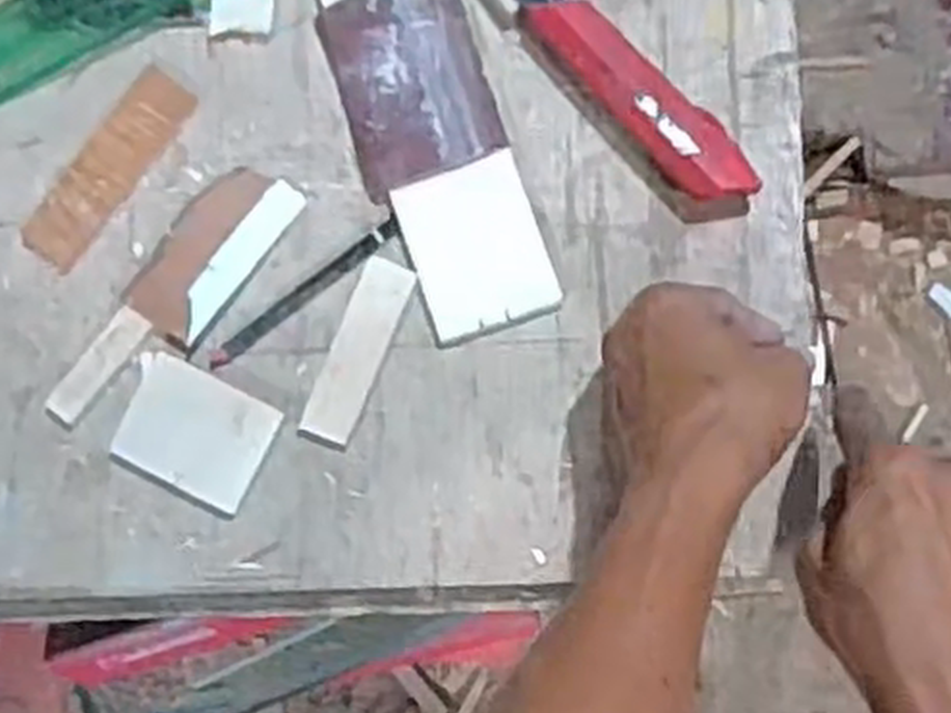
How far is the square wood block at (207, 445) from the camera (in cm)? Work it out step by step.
Endpoints: (129, 399), (262, 469)
True size ≈ 7.2 cm
Size in the image = √((262 − 129)² + (469 − 399)²) = 150 px
Focal length ≈ 1170 px
Depth = focal length × true size / size in the image = 1170 × 7.2 / 150 = 56.2 cm
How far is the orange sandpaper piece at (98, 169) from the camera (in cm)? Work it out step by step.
Endpoints: (177, 81), (38, 257)
True size ≈ 11.1 cm
Size in the image = √((177 − 38)² + (257 − 81)²) = 224 px
Depth = focal length × true size / size in the image = 1170 × 11.1 / 224 = 58.0 cm
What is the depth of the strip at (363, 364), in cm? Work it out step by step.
Endpoints: (396, 262), (320, 443)
True size ≈ 9.4 cm
Size in the image = √((396 − 320)² + (443 − 262)²) = 196 px
Depth = focal length × true size / size in the image = 1170 × 9.4 / 196 = 56.1 cm
